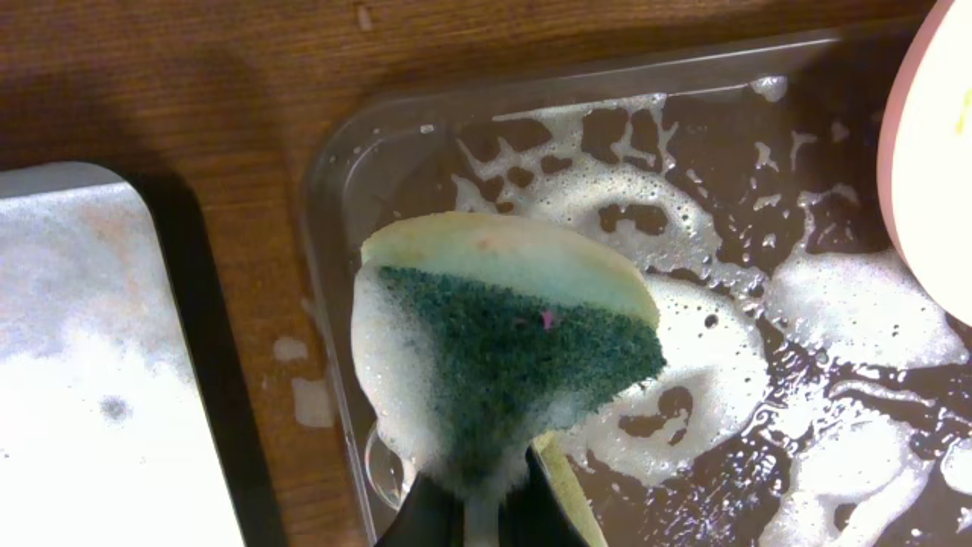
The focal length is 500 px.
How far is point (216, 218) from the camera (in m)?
0.22
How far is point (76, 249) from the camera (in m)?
0.22
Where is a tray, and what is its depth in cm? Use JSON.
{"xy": [693, 154], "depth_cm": 20.6}
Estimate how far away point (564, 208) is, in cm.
21.2
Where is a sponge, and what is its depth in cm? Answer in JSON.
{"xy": [504, 318], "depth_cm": 7.4}
